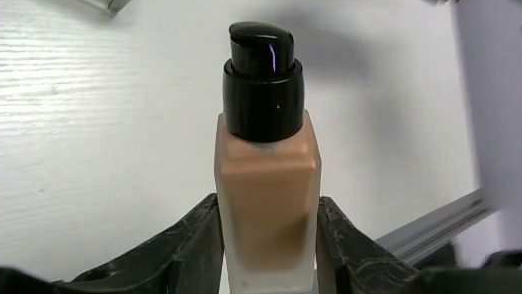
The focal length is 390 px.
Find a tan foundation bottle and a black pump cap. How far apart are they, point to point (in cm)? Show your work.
Tan foundation bottle: at (267, 156), depth ≈ 11.4 cm
Black pump cap: at (263, 75), depth ≈ 10.3 cm
Offset in the image plane ≈ 2.1 cm
Depth offset = 11.4 - 10.3 = 1.1 cm
Straight-line distance = √(offset in the image plane² + depth offset²) = √(2.1² + 1.1²) = 2.4 cm
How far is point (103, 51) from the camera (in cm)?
29.2
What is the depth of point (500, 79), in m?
0.704
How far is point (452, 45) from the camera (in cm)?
67.6
